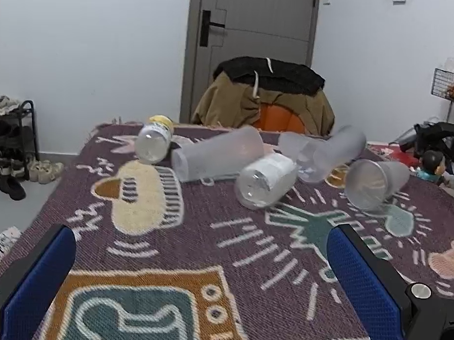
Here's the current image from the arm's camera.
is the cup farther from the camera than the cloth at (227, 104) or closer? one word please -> closer
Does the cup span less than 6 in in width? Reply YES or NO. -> YES.
